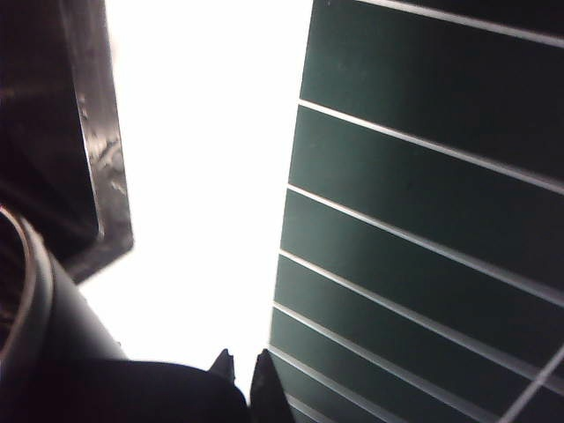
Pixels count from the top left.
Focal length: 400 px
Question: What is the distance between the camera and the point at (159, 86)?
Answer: 9.8 in.

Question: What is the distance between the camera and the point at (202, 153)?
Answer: 12.3 in.

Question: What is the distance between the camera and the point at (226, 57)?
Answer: 11.5 in.

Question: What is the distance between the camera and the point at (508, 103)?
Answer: 9.2 in.

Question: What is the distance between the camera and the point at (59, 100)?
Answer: 8.0 in.

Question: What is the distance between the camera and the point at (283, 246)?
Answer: 15.4 in.

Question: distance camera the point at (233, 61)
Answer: It's 11.8 in away.

